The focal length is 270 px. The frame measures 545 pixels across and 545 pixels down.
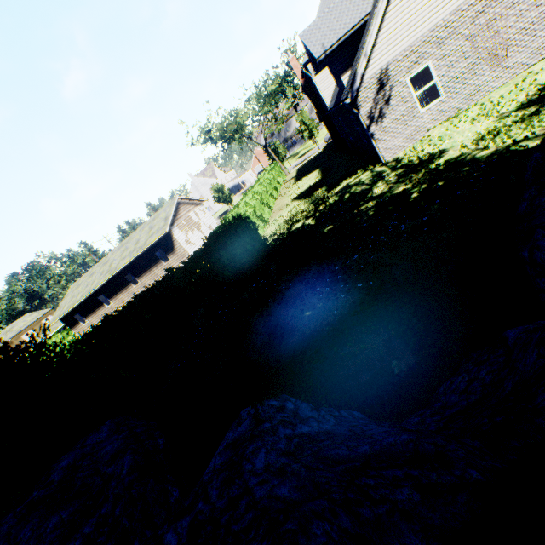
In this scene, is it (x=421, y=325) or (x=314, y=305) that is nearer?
(x=421, y=325)

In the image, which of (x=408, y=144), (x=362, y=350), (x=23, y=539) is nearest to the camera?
(x=23, y=539)

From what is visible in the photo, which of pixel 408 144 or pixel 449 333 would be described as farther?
pixel 408 144

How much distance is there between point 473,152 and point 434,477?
1009 centimetres

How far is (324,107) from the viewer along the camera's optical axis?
2369cm

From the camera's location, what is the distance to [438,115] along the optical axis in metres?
12.0

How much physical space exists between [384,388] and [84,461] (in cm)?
411

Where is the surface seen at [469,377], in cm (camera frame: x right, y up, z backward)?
(229, -122, -316)

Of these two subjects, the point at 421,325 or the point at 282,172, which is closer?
the point at 421,325

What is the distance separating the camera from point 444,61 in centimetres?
1116

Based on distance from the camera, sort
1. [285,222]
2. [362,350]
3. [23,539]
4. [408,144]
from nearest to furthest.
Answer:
1. [23,539]
2. [362,350]
3. [408,144]
4. [285,222]

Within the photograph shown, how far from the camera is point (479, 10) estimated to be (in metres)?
10.4

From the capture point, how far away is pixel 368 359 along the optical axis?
15.7 ft

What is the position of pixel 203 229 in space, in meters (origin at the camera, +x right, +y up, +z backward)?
(-8.15, 5.11, -32.41)

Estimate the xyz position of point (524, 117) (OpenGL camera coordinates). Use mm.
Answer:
(7470, 4598, -8062)

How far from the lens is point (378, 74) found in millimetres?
11562

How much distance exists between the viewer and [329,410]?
3199mm

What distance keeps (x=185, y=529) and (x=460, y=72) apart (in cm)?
1604

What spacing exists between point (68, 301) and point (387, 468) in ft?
134

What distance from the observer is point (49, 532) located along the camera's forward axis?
301cm

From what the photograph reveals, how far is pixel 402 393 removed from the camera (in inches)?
155

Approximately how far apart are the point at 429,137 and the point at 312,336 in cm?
1027

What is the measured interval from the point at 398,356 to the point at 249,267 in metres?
8.97
